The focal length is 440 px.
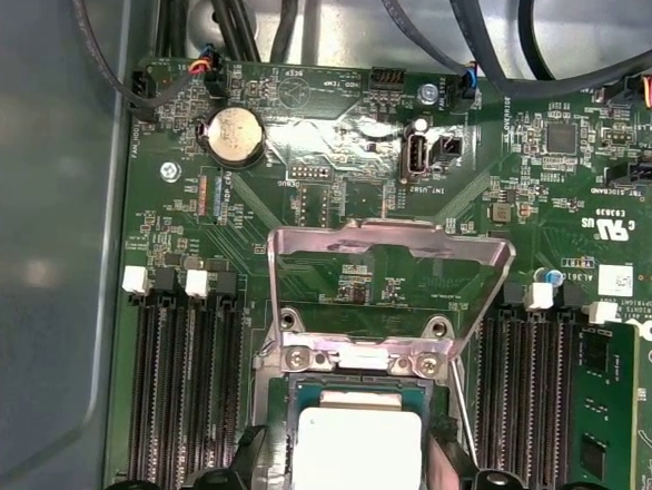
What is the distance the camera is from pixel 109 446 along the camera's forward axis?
0.154 m

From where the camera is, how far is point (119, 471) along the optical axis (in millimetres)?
157

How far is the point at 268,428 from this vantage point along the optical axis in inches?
6.12

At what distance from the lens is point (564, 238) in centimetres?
16.6

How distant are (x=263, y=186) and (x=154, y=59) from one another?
6.4 centimetres

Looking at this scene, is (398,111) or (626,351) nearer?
(626,351)

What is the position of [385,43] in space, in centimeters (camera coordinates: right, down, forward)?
(2.5, -8.3, 18.4)

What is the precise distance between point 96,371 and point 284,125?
4.36 inches

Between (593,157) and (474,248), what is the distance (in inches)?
2.30

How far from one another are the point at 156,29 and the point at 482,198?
14.7 cm

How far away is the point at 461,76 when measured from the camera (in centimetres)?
14.9

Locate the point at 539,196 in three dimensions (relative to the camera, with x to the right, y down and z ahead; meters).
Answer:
(0.081, -0.018, 0.167)

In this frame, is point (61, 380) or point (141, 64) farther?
point (141, 64)

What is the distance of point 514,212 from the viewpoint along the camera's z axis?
0.167m

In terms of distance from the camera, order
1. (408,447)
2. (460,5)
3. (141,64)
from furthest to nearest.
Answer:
(141,64) > (408,447) > (460,5)

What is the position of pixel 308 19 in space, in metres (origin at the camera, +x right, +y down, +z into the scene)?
(-0.007, -0.094, 0.185)

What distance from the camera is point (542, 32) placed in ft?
0.610

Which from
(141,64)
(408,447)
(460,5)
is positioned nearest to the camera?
(460,5)

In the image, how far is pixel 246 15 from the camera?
181 mm

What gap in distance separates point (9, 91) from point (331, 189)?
10.0cm

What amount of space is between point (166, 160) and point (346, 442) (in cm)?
11.9

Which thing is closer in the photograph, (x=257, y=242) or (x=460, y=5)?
(x=460, y=5)

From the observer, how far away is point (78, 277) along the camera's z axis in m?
0.138
